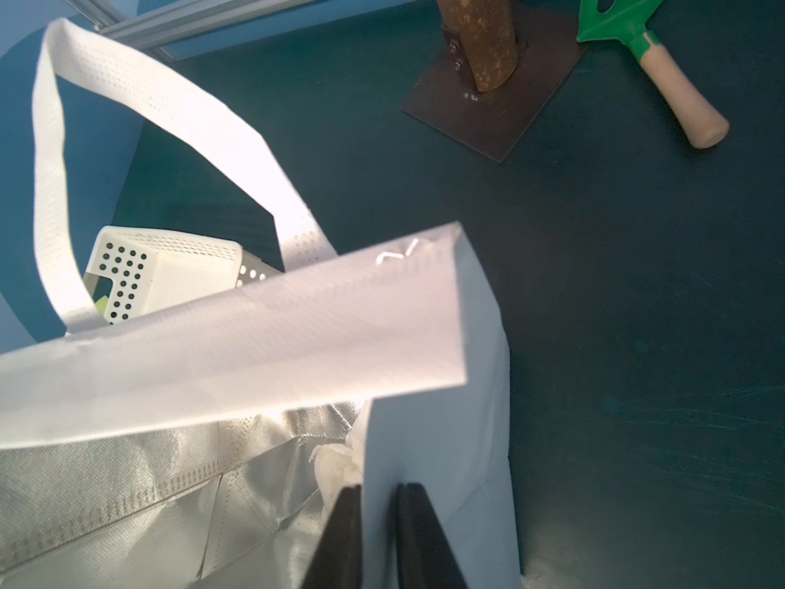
(1) Suppose a laser rangefinder on the camera measures both. Which reflection returns later, the green toy rake @ column 617, row 23 or the strap handle @ column 94, row 61?
Solution: the green toy rake
(2) Using a depth slice that isolates whichever of the green toy rake @ column 617, row 23 and the strap handle @ column 94, row 61 is nearer, would the slice exclude the strap handle @ column 94, row 61?
Solution: no
(3) With x increasing rightward, is the step dx from the green toy rake @ column 617, row 23 to the image centre positive?
Solution: no
(4) If the green toy rake @ column 617, row 23 stays put and the strap handle @ column 94, row 61 is nudged so they touch, which way is the strap handle @ column 94, row 61 nudged, left or right, as the camera sees it?
Solution: right
